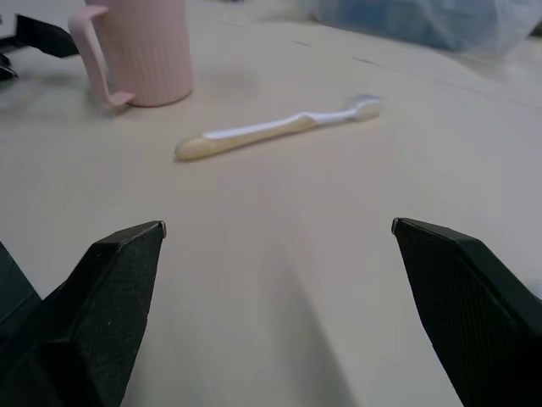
Is a toothbrush in the frame? True or false?
True.

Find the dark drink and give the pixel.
No dark drink visible.

